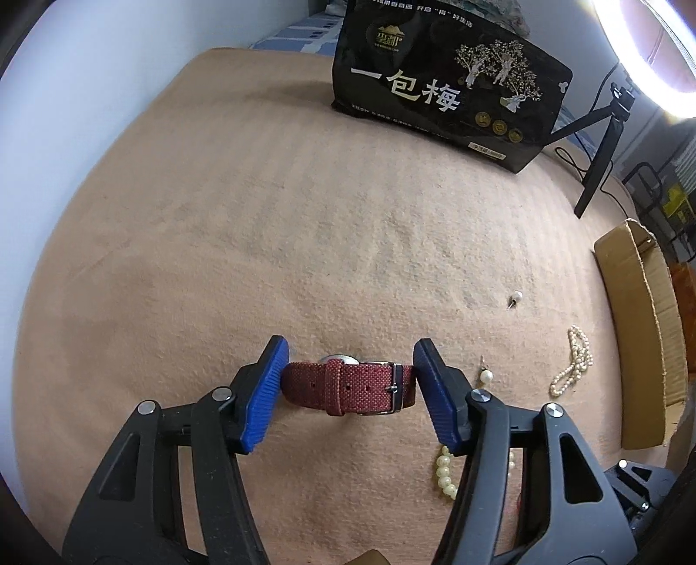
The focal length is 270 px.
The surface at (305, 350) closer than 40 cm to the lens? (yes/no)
yes
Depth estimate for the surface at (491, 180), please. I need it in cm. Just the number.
23.6
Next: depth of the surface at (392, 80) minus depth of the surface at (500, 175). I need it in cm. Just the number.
-3.6
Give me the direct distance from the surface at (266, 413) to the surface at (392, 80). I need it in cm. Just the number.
27.7
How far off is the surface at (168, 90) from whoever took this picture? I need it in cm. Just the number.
24.3
